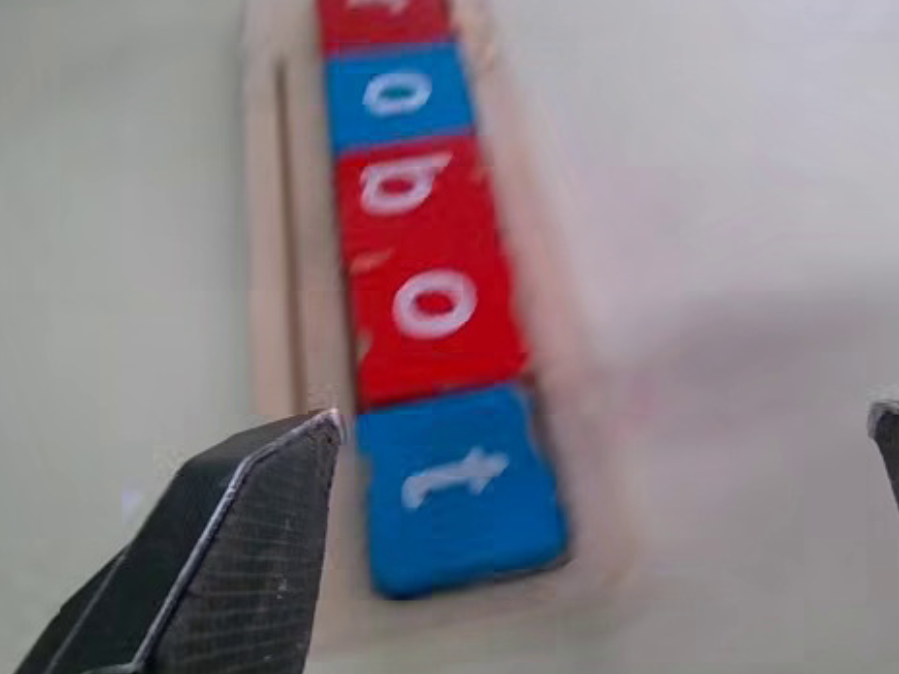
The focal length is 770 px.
gripper aperture needed for the blue block at <464, 504>?
=> 3.2 cm
From this vantage point, how far off is the blue block at <464, 504>?
=> 13.0 cm
